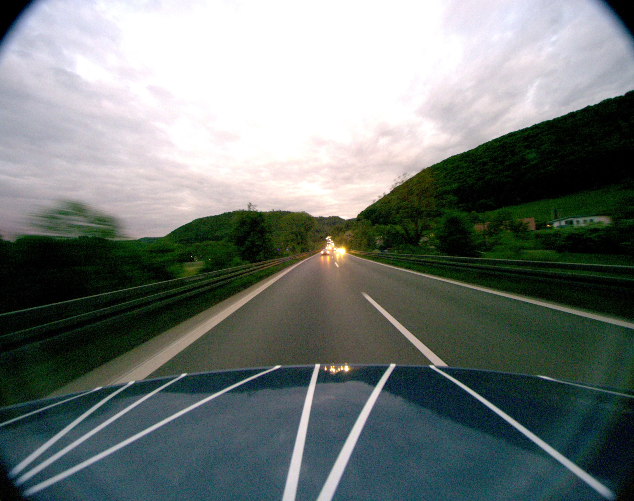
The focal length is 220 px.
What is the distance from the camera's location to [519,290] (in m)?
7.04

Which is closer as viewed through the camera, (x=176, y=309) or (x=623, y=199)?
(x=176, y=309)

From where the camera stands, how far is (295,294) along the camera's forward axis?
8459 millimetres

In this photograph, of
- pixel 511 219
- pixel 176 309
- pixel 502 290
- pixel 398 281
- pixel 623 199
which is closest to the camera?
pixel 176 309

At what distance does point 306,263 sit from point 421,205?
2217 centimetres

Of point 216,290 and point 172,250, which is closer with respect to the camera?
point 216,290

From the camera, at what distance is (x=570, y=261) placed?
4099cm

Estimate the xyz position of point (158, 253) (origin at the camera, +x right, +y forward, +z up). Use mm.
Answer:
(-9594, 13374, -48)

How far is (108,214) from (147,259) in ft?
10.1

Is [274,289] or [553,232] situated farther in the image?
[553,232]

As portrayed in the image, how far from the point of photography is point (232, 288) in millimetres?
8497

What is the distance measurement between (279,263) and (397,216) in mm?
18307

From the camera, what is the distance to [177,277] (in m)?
14.2

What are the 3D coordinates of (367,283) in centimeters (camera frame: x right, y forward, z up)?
(236, 1061, -144)

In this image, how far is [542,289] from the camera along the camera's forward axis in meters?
6.42

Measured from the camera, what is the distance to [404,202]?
3382 centimetres

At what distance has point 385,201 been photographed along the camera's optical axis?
30.1 meters

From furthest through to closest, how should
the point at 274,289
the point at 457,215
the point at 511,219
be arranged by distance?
1. the point at 511,219
2. the point at 457,215
3. the point at 274,289

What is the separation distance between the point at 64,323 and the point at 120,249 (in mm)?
9609

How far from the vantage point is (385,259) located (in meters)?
22.1

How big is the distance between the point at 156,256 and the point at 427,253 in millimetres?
25745

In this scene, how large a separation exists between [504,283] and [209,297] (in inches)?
397

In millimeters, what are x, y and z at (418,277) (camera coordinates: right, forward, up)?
(5398, 11983, -1315)
